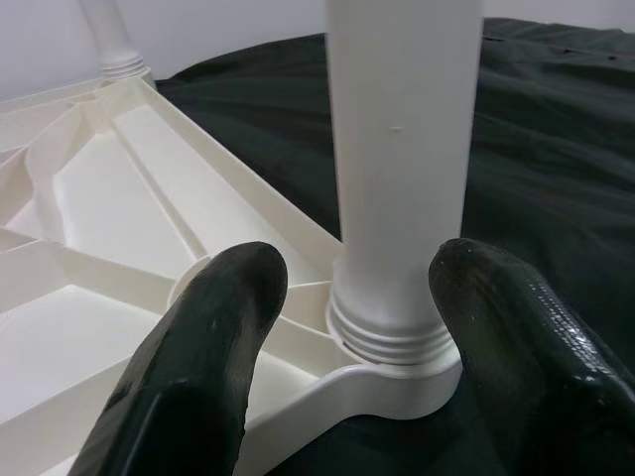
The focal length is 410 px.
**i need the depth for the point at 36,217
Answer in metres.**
Depth: 0.262 m.

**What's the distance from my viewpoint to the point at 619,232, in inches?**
8.2 in from the camera.

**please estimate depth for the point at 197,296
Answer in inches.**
I'd estimate 2.7 in.

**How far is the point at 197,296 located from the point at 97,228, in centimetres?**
21.7 cm or so.

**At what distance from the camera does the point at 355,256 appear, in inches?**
Looks like 4.5 in.

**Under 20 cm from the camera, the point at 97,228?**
no

